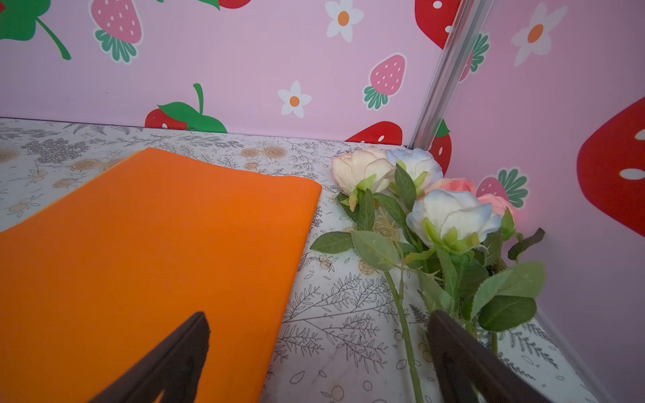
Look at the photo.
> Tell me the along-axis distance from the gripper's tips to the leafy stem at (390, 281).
9.1 cm.
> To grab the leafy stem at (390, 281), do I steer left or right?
Right.
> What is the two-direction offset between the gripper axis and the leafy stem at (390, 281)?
6.9 cm right / 7.3 cm down.
